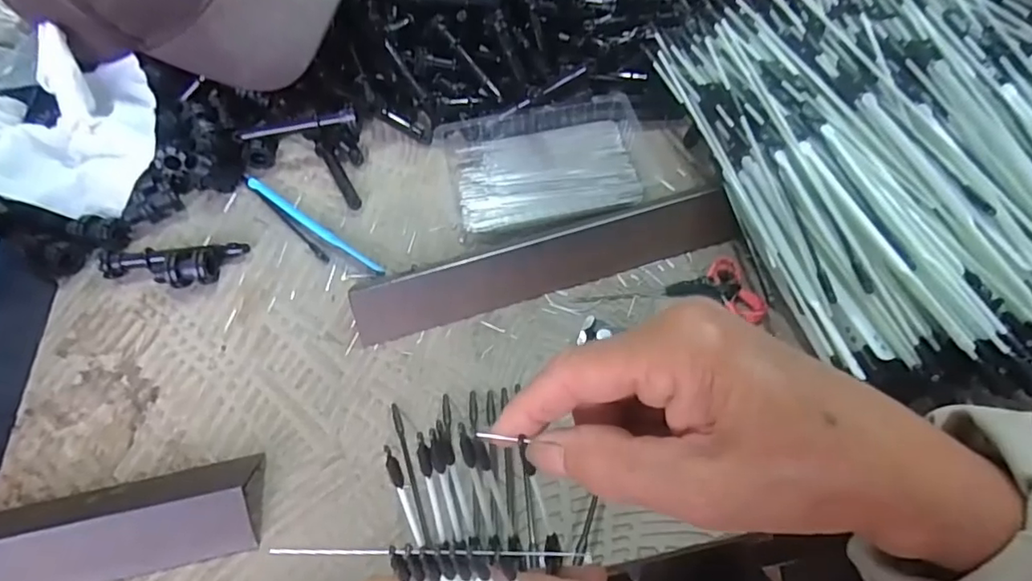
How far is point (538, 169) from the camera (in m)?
0.409
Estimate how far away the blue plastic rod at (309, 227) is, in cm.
41.4
